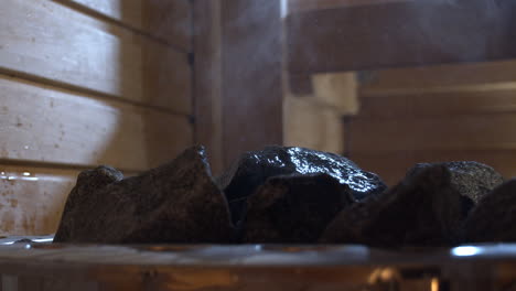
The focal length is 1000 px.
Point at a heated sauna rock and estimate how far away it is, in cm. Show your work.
Location: (147, 206)
Opposite edges: (63, 213), (224, 200)
Apparent size = sqrt((224 - 63)^2 + (213 - 200)^2) = 162 px
Actual size ≈ 11.5 cm
Distance = focal length * actual size / apparent size = 1000 * 11.5 / 162 = 71.0 cm
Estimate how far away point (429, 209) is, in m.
0.664
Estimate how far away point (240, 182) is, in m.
0.784
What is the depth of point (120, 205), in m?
0.727
